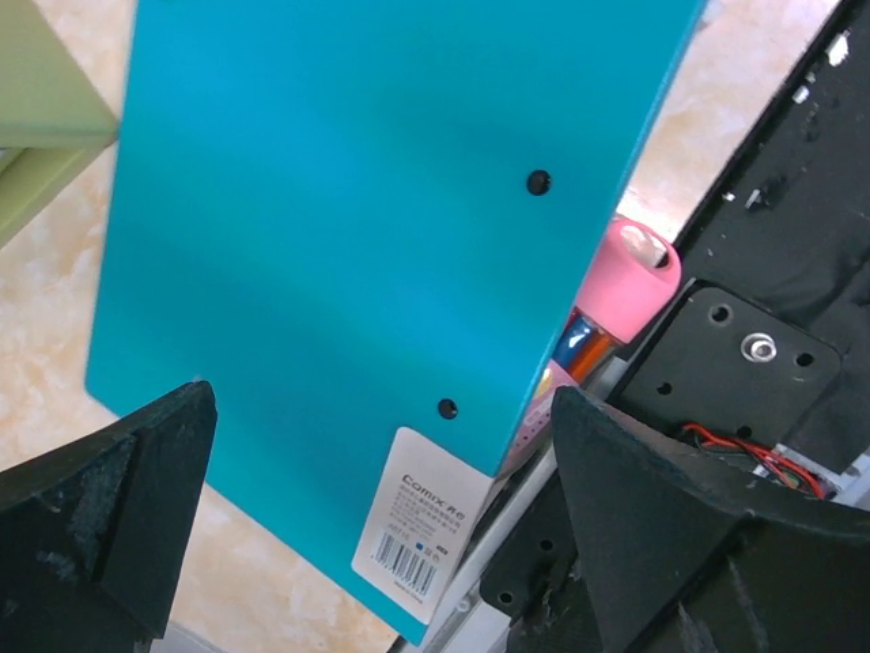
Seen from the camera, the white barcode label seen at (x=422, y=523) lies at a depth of 23 centimeters.
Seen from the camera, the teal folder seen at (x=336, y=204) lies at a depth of 23 centimeters.
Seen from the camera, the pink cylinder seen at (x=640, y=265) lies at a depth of 23 centimeters.
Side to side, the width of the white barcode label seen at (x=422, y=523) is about 4 centimeters.
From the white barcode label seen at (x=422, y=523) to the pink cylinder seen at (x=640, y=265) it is 13 centimeters.
